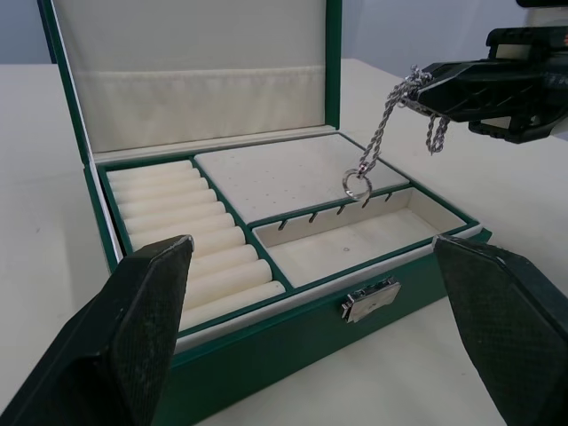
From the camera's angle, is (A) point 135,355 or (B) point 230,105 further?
(B) point 230,105

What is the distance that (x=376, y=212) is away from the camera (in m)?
0.260

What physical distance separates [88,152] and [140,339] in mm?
215

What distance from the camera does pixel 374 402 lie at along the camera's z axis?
0.187 meters

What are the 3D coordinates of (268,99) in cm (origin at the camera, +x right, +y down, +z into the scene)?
(-1.3, -10.2, 31.7)

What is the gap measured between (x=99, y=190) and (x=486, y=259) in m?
0.212

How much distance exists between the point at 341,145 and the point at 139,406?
0.282 meters

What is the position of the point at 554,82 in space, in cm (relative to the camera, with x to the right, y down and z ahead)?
(13.8, -6.6, 17.7)

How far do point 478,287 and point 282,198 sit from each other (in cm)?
16.6

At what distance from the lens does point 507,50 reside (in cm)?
19.0

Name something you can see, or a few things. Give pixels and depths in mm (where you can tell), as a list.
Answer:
- tray (293, 173): 265 mm
- silver chain (378, 142)

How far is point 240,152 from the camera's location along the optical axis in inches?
11.13

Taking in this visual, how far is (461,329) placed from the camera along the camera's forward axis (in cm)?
8.8

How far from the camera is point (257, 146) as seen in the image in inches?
11.56

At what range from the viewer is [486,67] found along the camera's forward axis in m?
0.176

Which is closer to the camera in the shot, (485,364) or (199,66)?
(485,364)

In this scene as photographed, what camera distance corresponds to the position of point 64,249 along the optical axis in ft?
0.882

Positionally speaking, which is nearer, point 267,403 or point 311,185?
point 267,403
